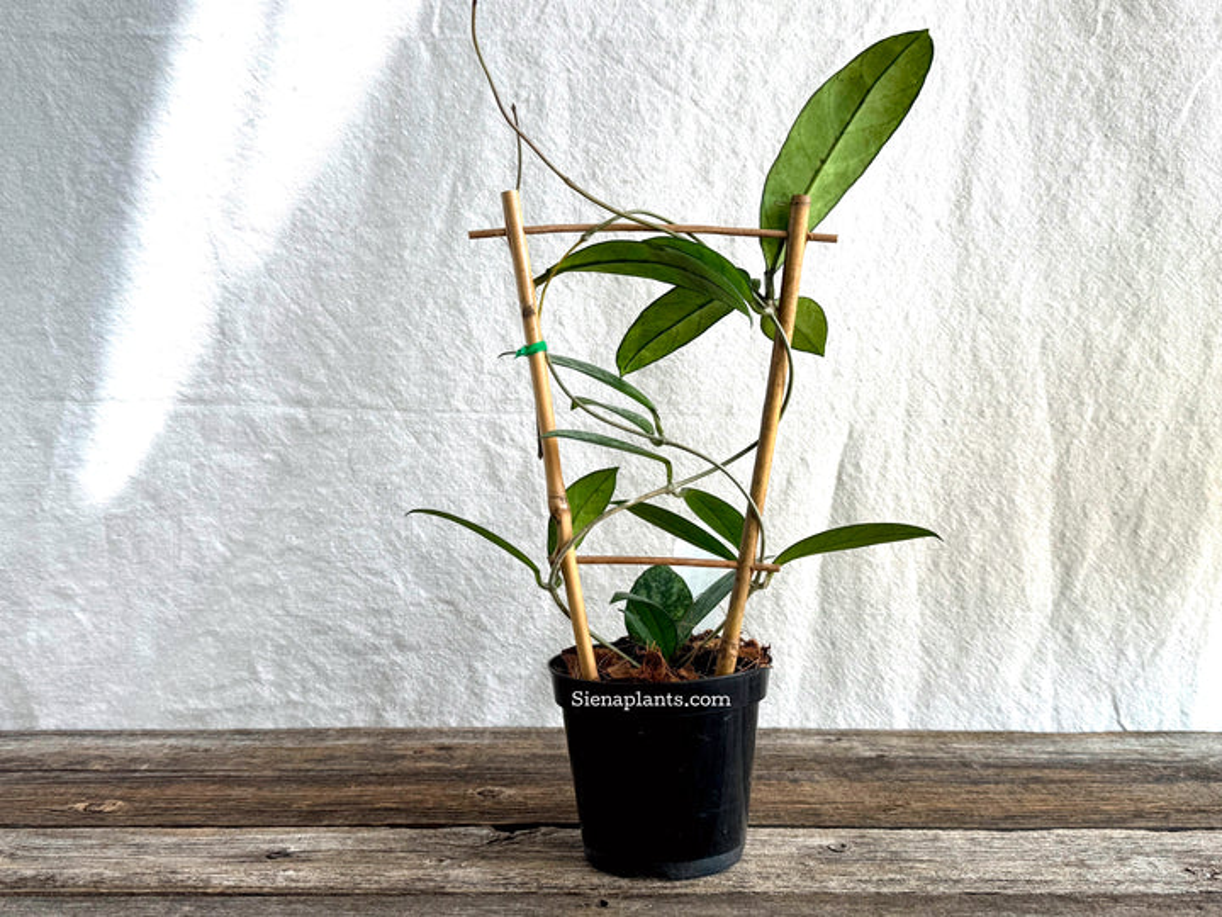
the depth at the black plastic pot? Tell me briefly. About 89.2 centimeters from the camera.
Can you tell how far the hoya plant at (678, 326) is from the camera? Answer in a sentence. It's about 96.8 centimeters away.
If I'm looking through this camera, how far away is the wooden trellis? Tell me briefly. About 90.9 centimeters from the camera.
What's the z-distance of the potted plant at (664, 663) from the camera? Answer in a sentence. The camera is 91.7 centimeters from the potted plant at (664, 663).
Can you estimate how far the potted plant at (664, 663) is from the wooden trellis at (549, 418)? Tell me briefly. Estimated: 14.9 centimeters.
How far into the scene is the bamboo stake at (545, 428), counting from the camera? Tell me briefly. Roughly 91.0 centimeters.
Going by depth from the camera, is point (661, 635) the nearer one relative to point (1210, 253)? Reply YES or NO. YES
